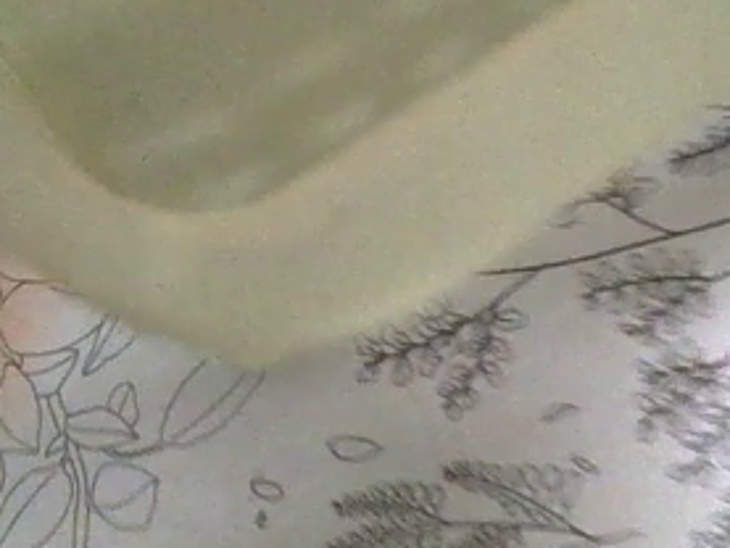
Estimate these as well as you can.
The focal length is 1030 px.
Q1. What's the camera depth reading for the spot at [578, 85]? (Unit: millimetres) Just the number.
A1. 64

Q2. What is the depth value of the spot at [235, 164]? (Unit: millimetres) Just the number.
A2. 147

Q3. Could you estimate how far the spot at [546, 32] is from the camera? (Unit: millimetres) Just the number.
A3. 65

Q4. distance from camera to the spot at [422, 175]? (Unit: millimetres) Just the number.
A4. 62

